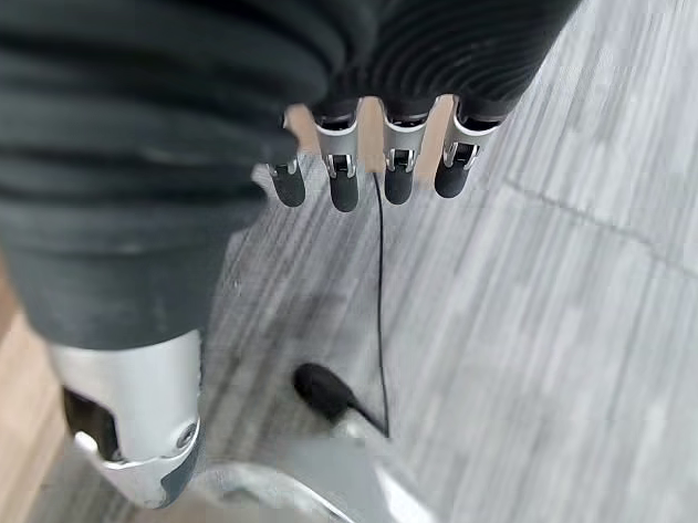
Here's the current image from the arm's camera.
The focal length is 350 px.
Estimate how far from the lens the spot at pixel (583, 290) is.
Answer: It's roughly 64cm from the lens.
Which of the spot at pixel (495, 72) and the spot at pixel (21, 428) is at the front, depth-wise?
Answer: Pretty sure it's the spot at pixel (495, 72).
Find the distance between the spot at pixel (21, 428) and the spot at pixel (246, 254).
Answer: It comes to 42cm.
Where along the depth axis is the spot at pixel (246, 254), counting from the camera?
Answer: Its depth is about 61cm.
